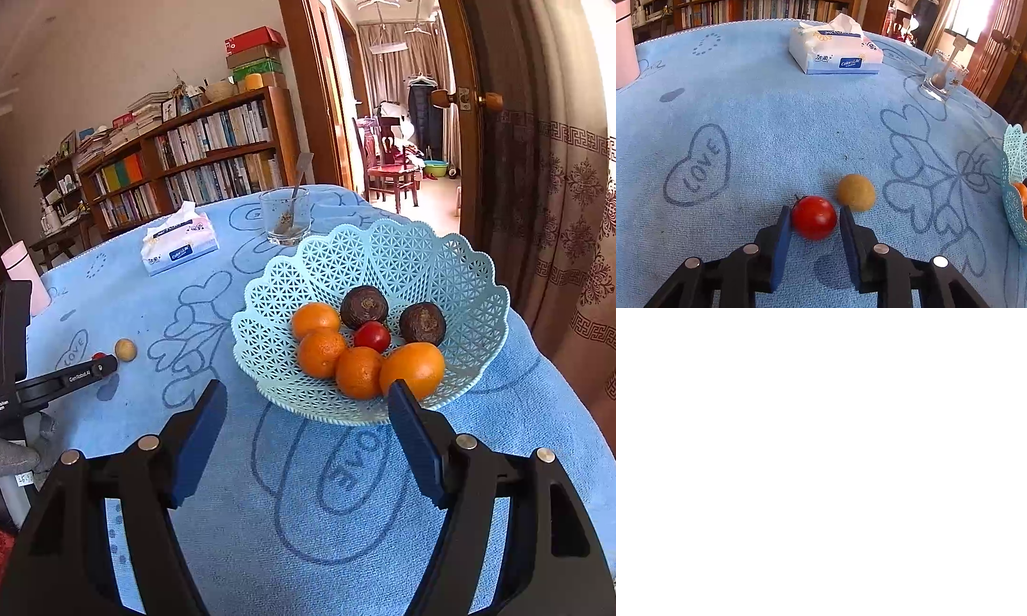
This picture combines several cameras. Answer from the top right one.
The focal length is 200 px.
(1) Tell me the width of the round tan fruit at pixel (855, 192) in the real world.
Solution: 2.7 centimeters
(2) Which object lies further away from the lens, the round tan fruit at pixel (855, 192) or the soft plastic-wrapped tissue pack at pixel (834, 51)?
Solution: the soft plastic-wrapped tissue pack
